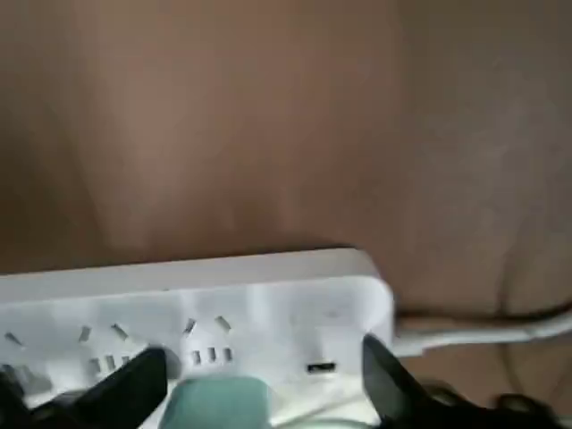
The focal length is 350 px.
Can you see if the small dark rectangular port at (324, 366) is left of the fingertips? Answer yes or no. no
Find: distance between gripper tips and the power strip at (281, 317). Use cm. 3 cm
